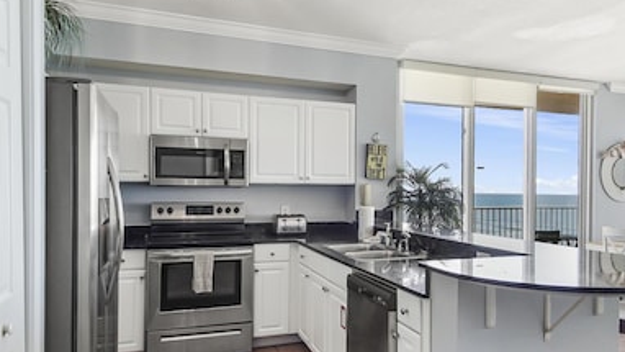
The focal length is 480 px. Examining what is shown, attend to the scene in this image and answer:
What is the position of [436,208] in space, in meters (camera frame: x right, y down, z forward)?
(1.13, 0.30, 4.30)

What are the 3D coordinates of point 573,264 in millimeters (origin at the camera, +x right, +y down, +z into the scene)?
(1123, 380, 1966)

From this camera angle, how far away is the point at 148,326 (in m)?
3.73

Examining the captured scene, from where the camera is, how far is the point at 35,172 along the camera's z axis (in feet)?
5.76

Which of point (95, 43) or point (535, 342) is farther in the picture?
point (95, 43)

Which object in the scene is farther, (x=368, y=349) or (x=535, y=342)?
(x=368, y=349)

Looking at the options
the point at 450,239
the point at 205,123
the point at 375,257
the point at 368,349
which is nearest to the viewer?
the point at 368,349

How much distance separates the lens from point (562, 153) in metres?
5.84

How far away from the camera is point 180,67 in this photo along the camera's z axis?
4034 mm

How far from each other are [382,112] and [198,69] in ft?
5.44

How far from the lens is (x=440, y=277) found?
6.41ft

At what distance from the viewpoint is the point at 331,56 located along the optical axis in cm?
439

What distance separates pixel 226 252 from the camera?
385 cm

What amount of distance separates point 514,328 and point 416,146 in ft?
10.6

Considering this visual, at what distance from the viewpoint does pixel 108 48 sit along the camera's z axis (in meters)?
3.85

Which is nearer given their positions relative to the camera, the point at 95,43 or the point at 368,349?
the point at 368,349

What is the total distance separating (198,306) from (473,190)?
3103 mm

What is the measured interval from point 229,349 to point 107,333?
1.65 m

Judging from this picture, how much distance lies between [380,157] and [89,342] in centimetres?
298

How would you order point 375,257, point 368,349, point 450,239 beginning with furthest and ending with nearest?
point 375,257
point 450,239
point 368,349

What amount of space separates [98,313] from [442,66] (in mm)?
4034

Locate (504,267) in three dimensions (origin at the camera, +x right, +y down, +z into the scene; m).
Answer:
(0.79, 0.37, 1.90)

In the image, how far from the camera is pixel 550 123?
5722 millimetres
